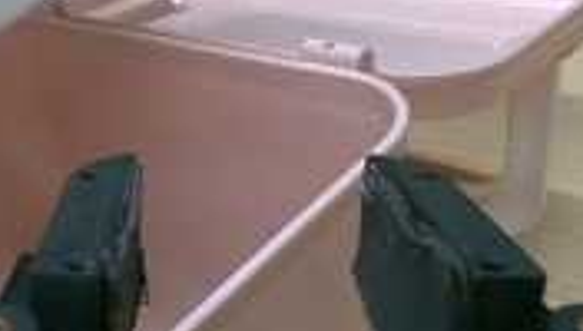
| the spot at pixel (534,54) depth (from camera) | 230 mm |
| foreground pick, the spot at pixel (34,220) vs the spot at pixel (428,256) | the spot at pixel (428,256) |
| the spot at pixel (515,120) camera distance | 267 mm |
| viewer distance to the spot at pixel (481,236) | 82 mm |
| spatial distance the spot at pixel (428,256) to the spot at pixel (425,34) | 236 mm |
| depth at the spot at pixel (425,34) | 306 mm |
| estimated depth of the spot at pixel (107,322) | 71 mm |
